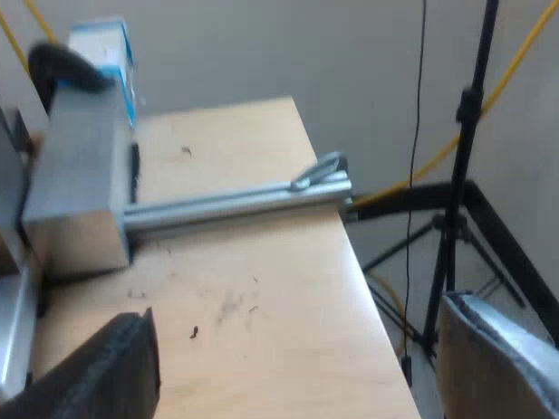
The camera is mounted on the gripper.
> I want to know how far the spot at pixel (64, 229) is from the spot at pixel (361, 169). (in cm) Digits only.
111
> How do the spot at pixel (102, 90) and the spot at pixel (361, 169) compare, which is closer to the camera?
spot at pixel (102, 90)
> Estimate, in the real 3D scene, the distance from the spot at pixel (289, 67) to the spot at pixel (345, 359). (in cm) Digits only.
95
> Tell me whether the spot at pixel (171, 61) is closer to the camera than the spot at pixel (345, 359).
No
